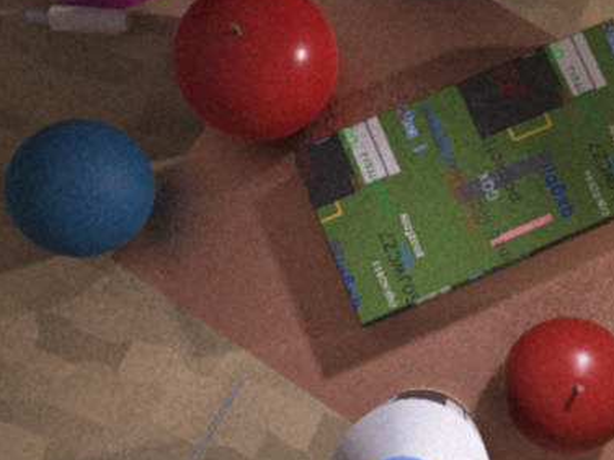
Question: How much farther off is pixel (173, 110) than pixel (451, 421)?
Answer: 16.7 cm

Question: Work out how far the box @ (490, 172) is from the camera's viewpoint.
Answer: 40.9 cm

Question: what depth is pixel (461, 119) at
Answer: 41.4 cm

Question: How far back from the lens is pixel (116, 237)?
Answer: 43.1 cm

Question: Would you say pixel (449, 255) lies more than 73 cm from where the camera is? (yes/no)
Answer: no

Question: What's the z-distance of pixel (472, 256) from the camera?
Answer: 40.5 cm

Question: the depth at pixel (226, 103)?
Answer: 41.0 cm

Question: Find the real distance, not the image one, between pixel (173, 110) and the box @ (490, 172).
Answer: 17.5 cm

